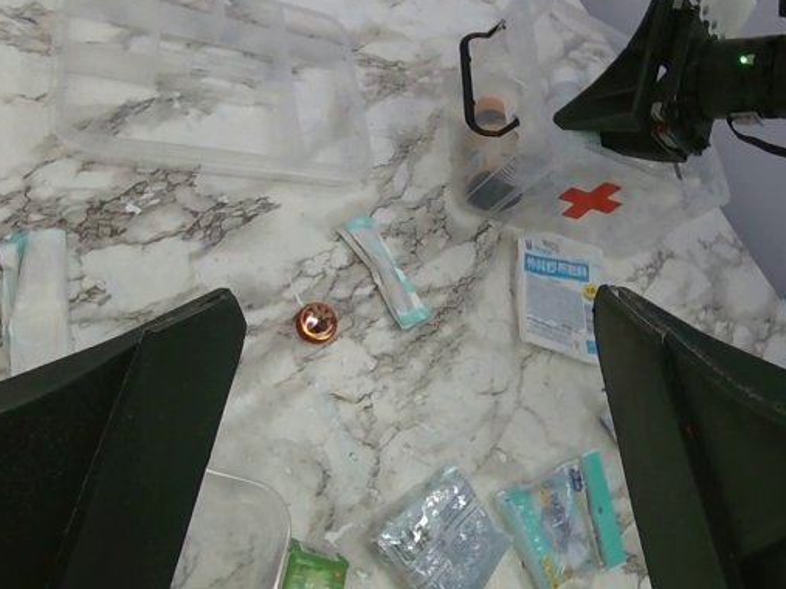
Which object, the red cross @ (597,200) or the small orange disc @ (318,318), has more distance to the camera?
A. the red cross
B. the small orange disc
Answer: A
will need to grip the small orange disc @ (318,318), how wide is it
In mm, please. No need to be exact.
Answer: 27 mm
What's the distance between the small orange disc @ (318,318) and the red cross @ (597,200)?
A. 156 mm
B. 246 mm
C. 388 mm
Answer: B
